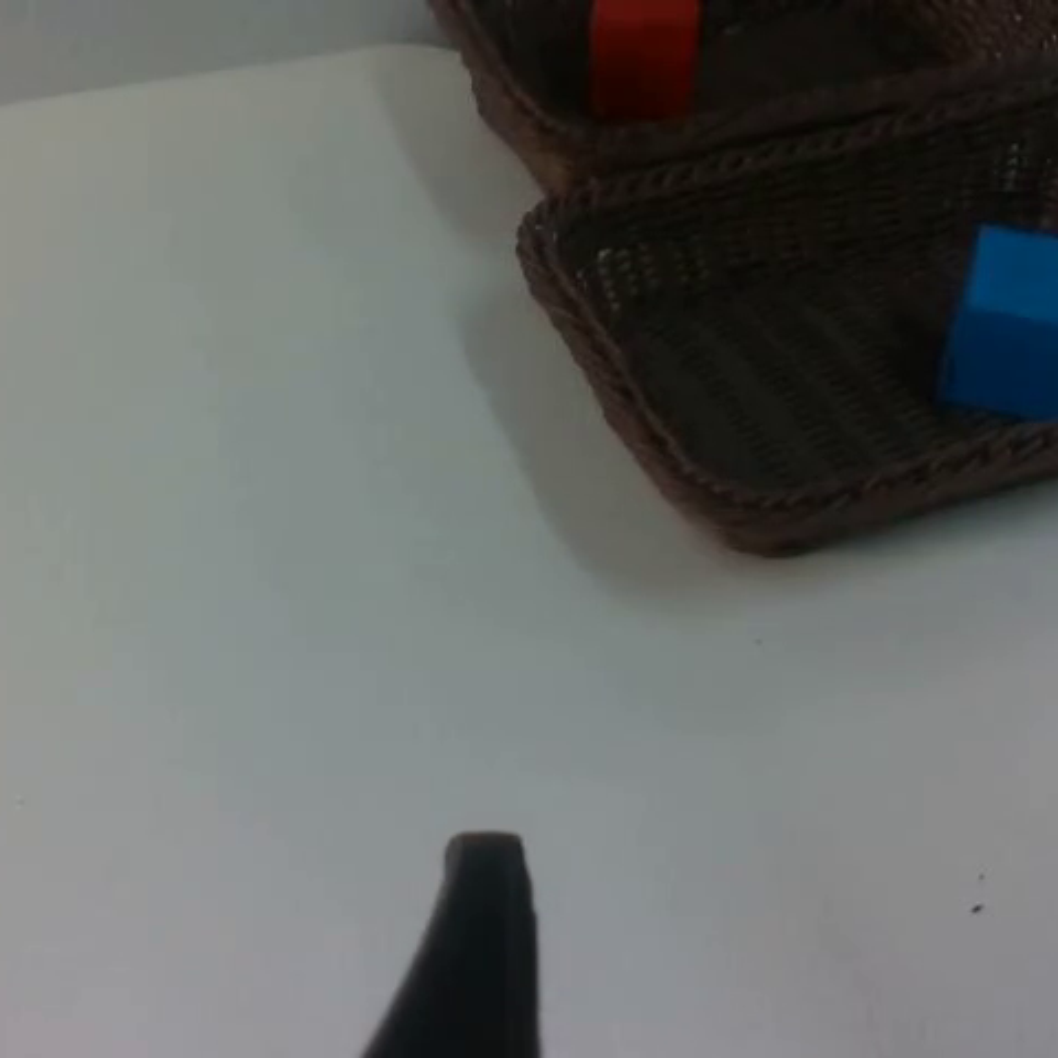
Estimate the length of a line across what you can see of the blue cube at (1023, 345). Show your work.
Real size ≈ 6.8 cm
Opposite edges: (1010, 413), (1045, 235)
Apparent size = √((1045 − 1010)² + (413 − 235)²) = 181 px
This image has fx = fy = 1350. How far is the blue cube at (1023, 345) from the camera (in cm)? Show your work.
Depth = focal length × real size / apparent size = 1350 × 6.8 / 181 = 50.7 cm
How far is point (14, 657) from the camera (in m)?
0.49
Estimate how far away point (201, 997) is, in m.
0.41
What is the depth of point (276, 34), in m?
0.73
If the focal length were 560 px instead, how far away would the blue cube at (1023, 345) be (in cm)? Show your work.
Depth = focal length × real size / apparent size = 560 × 6.8 / 181 = 21.0 cm
